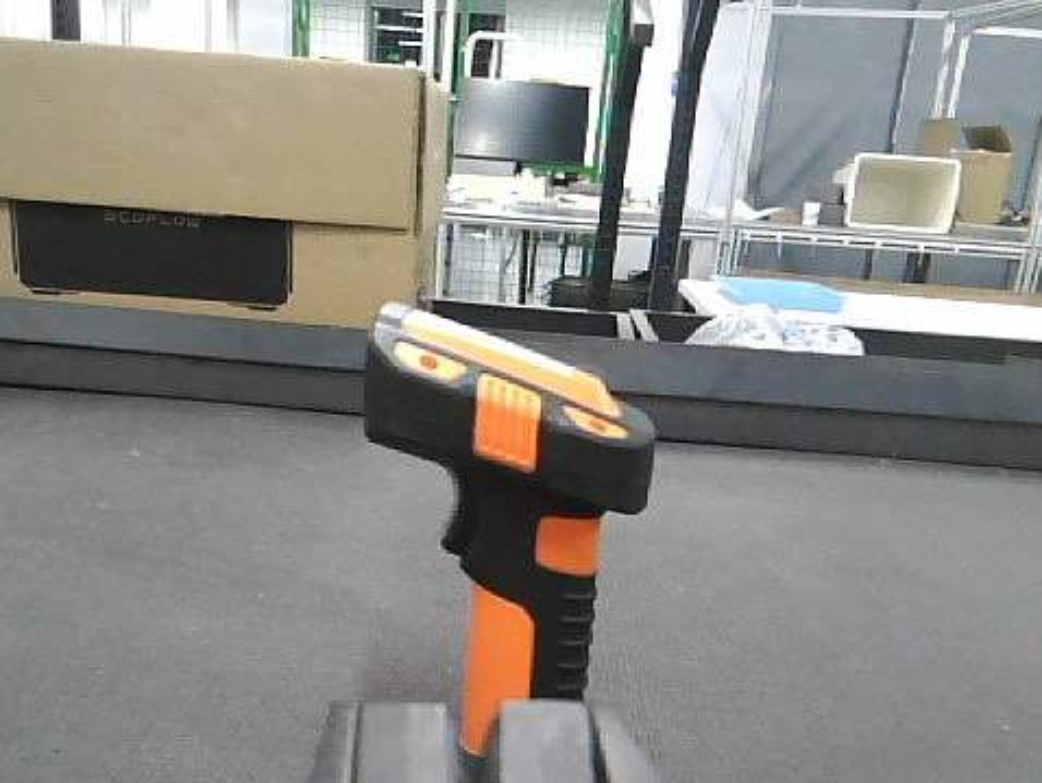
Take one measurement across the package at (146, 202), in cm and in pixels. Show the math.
True size ≈ 21.3 cm
Edges: (138, 305), (160, 51)
Apparent size = √((160 − 138)² + (305 − 51)²) = 255 px
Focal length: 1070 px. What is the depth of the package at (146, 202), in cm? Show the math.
Distance from the camera = focal length × true size / apparent size = 1070 × 21.3 / 255 = 89.4 cm
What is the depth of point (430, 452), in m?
0.337
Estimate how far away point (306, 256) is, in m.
0.947
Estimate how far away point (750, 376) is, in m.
0.913
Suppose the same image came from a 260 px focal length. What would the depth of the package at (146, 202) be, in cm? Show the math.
Distance from the camera = focal length × true size / apparent size = 260 × 21.3 / 255 = 21.7 cm
